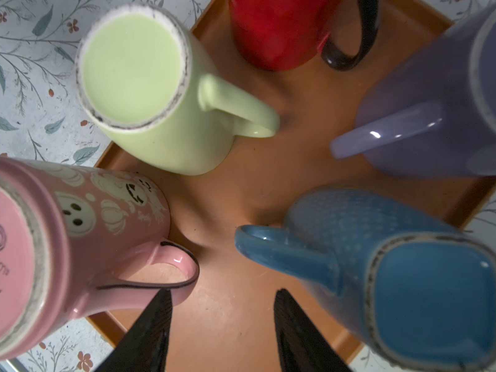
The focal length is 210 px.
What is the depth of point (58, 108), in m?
0.218
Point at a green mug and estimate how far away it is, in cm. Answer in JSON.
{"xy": [157, 98], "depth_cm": 9.4}
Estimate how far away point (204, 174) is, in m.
0.195
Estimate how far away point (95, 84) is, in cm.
9.9
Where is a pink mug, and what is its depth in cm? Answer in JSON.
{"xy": [39, 225], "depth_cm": 8.5}
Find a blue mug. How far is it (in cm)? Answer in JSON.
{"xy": [406, 281], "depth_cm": 8.0}
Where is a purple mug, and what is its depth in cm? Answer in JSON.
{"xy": [444, 117], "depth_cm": 10.4}
